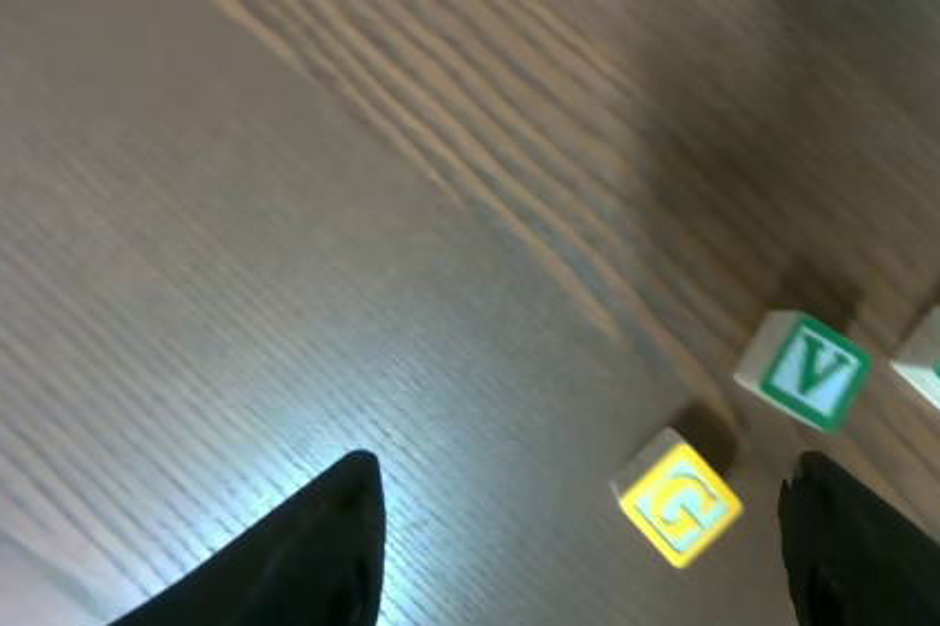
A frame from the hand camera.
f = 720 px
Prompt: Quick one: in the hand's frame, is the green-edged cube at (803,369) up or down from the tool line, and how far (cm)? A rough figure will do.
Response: down 7

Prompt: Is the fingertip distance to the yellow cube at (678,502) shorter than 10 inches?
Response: Yes.

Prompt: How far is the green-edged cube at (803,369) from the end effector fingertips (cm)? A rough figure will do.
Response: 16

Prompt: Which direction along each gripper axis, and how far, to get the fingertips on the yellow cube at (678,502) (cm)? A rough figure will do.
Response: right 3, down 11, forward 10

